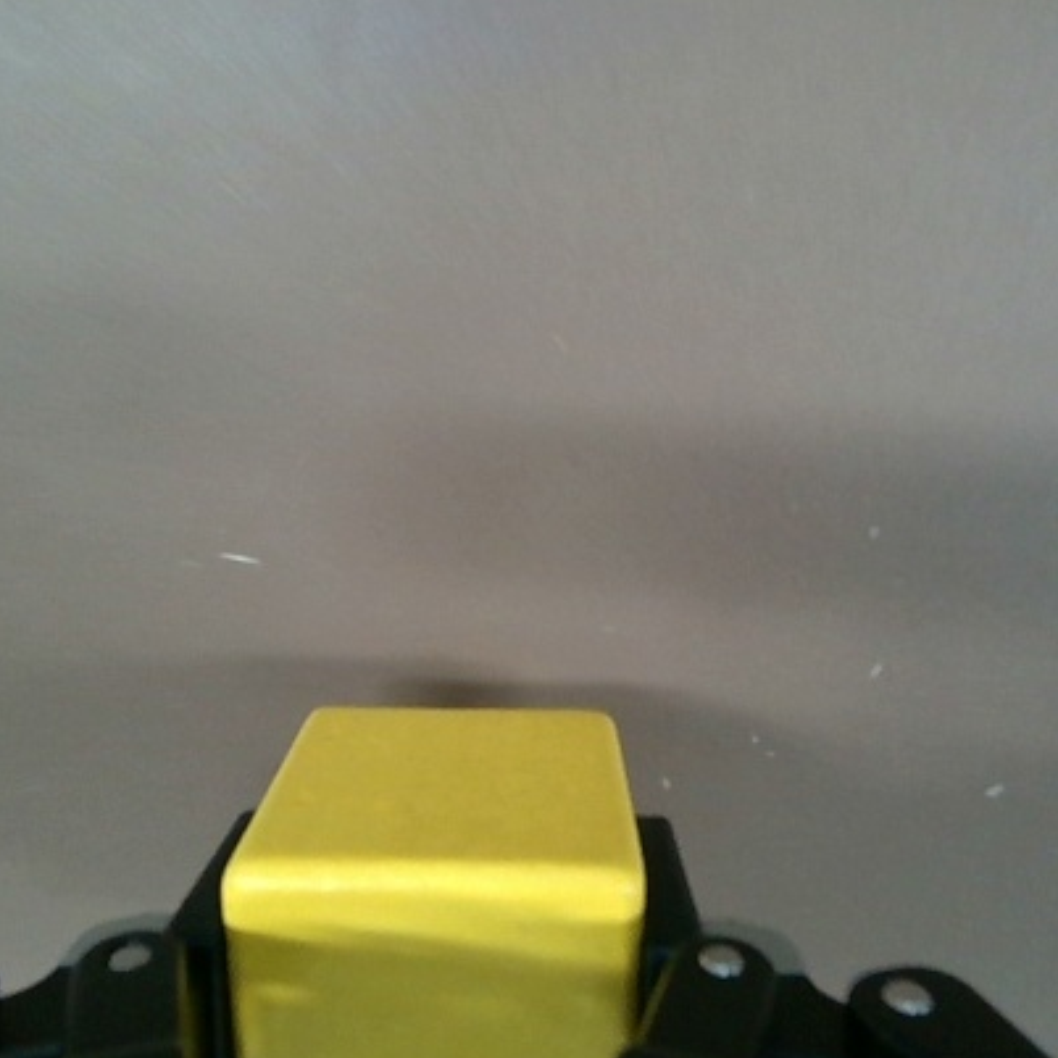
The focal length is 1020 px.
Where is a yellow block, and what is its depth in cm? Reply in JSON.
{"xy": [435, 872], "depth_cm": 12.1}
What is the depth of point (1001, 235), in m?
0.172
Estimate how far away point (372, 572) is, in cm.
18.8
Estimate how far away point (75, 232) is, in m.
0.175
